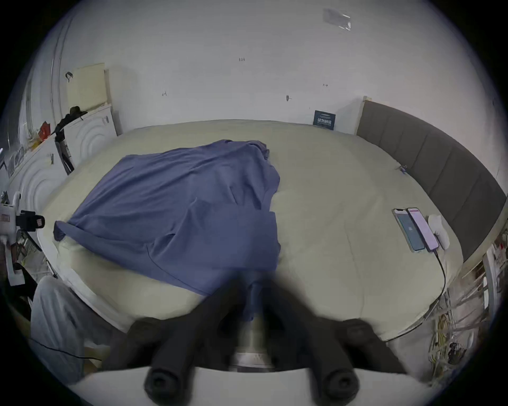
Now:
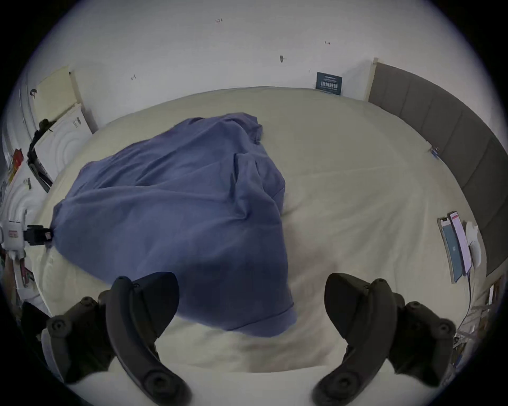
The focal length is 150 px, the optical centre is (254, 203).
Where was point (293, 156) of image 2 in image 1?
[286, 168]
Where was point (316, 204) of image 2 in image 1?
[296, 189]
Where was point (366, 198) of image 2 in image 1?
[327, 189]
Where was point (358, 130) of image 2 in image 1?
[335, 156]
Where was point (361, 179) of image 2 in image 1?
[326, 181]
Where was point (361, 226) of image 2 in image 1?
[321, 200]
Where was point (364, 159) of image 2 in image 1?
[332, 172]
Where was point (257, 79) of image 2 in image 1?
[267, 114]
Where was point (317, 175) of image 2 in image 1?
[299, 177]
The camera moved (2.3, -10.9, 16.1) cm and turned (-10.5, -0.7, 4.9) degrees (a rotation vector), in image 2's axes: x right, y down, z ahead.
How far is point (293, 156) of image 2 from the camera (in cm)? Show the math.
Match in image 1: (286, 168)
Lens distortion: small
Without the rotation = (286, 168) rotated by (10.5, 0.7, -4.9) degrees = (286, 134)
Shift in y = 134 - 156 = -22 px
Pixels from centre = 134 - 203 = -69 px
Depth = (focal length * move down - pixels from centre * move ahead) / shift = (150 * (-10.9) - (-69) * 16.1) / (-22) = (-1635 - (-1110.9)) / (-22) = -524.1 / (-22) = 23.8 cm
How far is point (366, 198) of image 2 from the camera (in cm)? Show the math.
Match in image 1: (327, 189)
Lens distortion: too large to triangulate
Depth by eye ~ 18.1 cm
